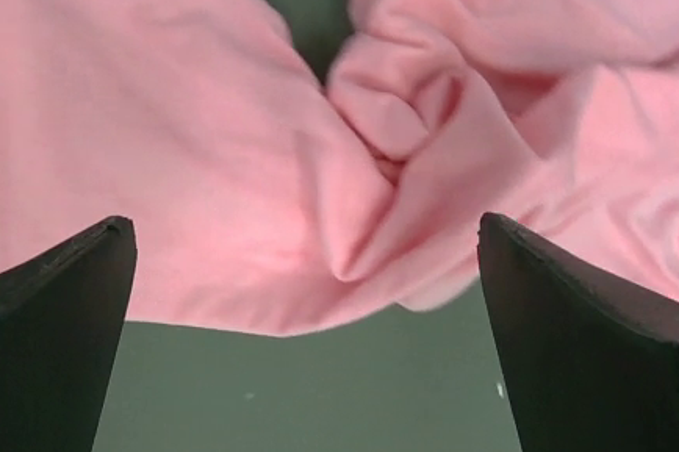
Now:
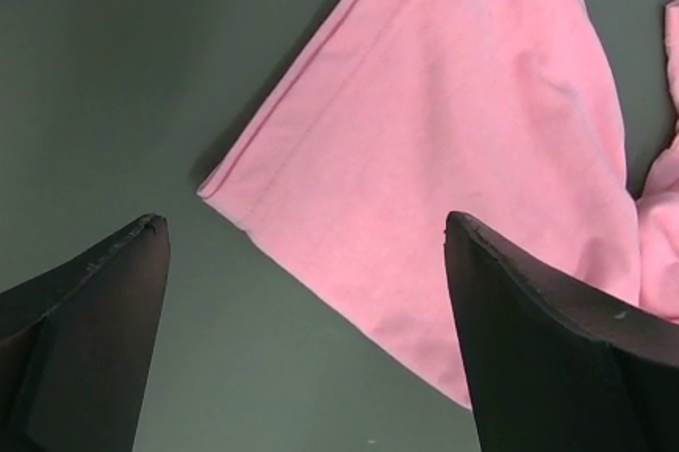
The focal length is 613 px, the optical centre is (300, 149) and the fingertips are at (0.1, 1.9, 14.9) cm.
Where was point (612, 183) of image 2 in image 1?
[280, 78]
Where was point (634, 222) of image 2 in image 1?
[318, 100]
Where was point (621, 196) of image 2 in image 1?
[294, 84]
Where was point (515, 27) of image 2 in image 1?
out of view
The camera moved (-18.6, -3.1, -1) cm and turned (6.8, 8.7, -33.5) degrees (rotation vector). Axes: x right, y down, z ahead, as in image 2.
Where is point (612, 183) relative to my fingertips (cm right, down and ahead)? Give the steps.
Match in image 1: (280, 78)
Lens distortion: small
Without the rotation = (280, 78) rotated by (-6.8, -8.7, 33.5) degrees = (214, 121)
Disparity in x = 214 - 612 = -398 px
Pixels from centre = 214 - 300 = -86 px
Depth = (focal length * move right - pixels from centre * move ahead) / disparity = (613 * (-18.6) - (-86) * (-1)) / (-398) = (-11401.8 - 86) / (-398) = -11487.8 / (-398) = 28.9 cm
Right of the camera = (x - centre x) * depth / focal length = (612 - 300) * 28.9 / 613 = 14.7 cm
Down from the camera = (y - centre y) * depth / focal length = (183 - 149) * 28.9 / 613 = 1.6 cm
Offset = (right, down, depth) - fingertips = (14.7, 1.6, 28.9) - (0.1, 1.9, 14.9) = (14.6, -0.3, 14.0) cm
Between the fingers? no
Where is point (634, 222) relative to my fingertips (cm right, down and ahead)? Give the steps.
Match in image 1: (318, 100)
Lens distortion: small
Without the rotation = (318, 100) rotated by (-6.8, -8.7, 33.5) degrees = (233, 160)
Disparity in x = 233 - 634 = -401 px
Pixels from centre = 233 - 300 = -67 px
Depth = (focal length * move right - pixels from centre * move ahead) / disparity = (613 * (-18.6) - (-67) * (-1)) / (-401) = (-11401.8 - 67) / (-401) = -11468.8 / (-401) = 28.6 cm
Right of the camera: about 15.7 cm
Down from the camera: about 3.5 cm
Offset = (right, down, depth) - fingertips = (15.7, 3.5, 28.6) - (0.1, 1.9, 14.9) = (15.6, 1.6, 13.7) cm
Between the fingers? no
